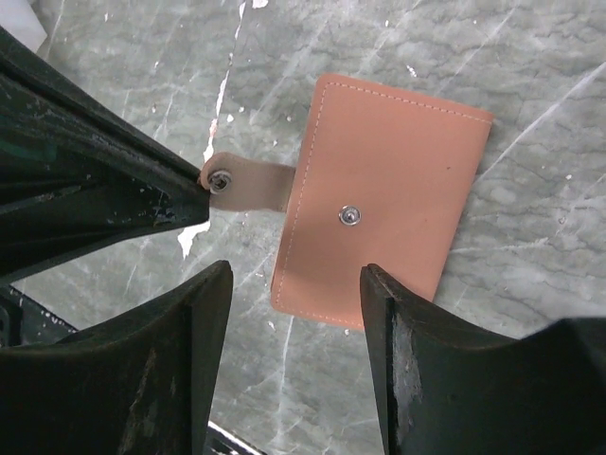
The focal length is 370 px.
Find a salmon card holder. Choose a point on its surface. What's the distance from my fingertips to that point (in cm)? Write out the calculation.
Where the fingertips would meet: pixel (302, 267), depth ≈ 14.9 cm
Salmon card holder: pixel (388, 180), depth ≈ 15.1 cm
Forward = object depth - fingertip depth = 15.1 - 14.9 = 0.2 cm
Right of the fingertips ≈ 3.5 cm
Down from the fingertips ≈ -3.5 cm
Total distance = √(forward² + right² + down²) = √(0.2² + 3.5² + (-3.5)²) = 5.0 cm
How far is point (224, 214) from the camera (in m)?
0.218
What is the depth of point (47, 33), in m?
0.243
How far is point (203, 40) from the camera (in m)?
0.203
